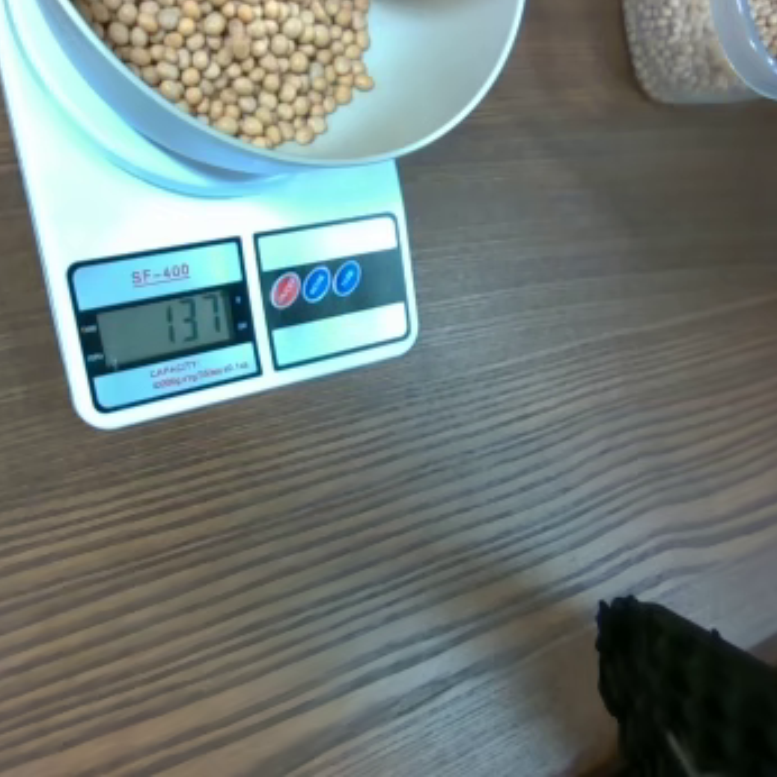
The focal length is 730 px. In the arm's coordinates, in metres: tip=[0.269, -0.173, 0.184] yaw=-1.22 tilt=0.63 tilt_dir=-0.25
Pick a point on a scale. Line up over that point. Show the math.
Scale: at (230, 275)
Where the gripper would land: (77, 487)
Error right in the picture ≈ 0.052 m
Error up in the picture ≈ 0.082 m
Picture right, in the arm's axes = (cos(yaw), sin(yaw)) = (cos(-1.22), sin(-1.22)) = (0.344, -0.939)
Picture up, in the arm's axes = (-sin(yaw), cos(yaw)) = (0.939, 0.344)
Move = error right × picture right + error up × picture up = 0.052 × (0.344, -0.939) + 0.082 × (0.939, 0.344) = (0.095, -0.021) m
New position = tip + move = (0.269, -0.173) + (0.095, -0.021) = (0.364, -0.194) m
Length of the move = √(0.095² + (-0.021)²) = 0.097 m
Lined up before moving (within 0.02 m)? 0.097 ≥ 0.02, so no
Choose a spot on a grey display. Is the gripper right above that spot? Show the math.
Grey display: at (160, 328)
Where the gripper would land: (77, 487)
Error right in the picture ≈ 0.026 m
Error up in the picture ≈ 0.060 m
Picture right, in the arm's axes = (cos(yaw), sin(yaw)) = (cos(-1.22), sin(-1.22)) = (0.344, -0.939)
Picture up, in the arm's axes = (-sin(yaw), cos(yaw)) = (0.939, 0.344)
Move = error right × picture right + error up × picture up = 0.026 × (0.344, -0.939) + 0.060 × (0.939, 0.344) = (0.065, -0.004) m
New position = tip + move = (0.269, -0.173) + (0.065, -0.004) = (0.334, -0.177) m
Length of the move = √(0.065² + (-0.004)²) = 0.065 m
Lined up (within 0.02 m)? 0.065 ≥ 0.02, so no
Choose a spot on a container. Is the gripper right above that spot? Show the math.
Container: at (706, 61)
Where the gripper would land: (77, 487)
Error right in the picture ≈ 0.292 m
Error up in the picture ≈ 0.205 m
Picture right, in the arm's axes = (cos(yaw), sin(yaw)) = (cos(-1.22), sin(-1.22)) = (0.344, -0.939)
Picture up, in the arm's axes = (-sin(yaw), cos(yaw)) = (0.939, 0.344)
Move = error right × picture right + error up × picture up = 0.292 × (0.344, -0.939) + 0.205 × (0.939, 0.344) = (0.293, -0.204) m
New position = tip + move = (0.269, -0.173) + (0.293, -0.204) = (0.562, -0.377) m
Length of the move = √(0.293² + (-0.204)²) = 0.357 m
Lined up (within 0.02 m)? 0.357 ≥ 0.02, so no
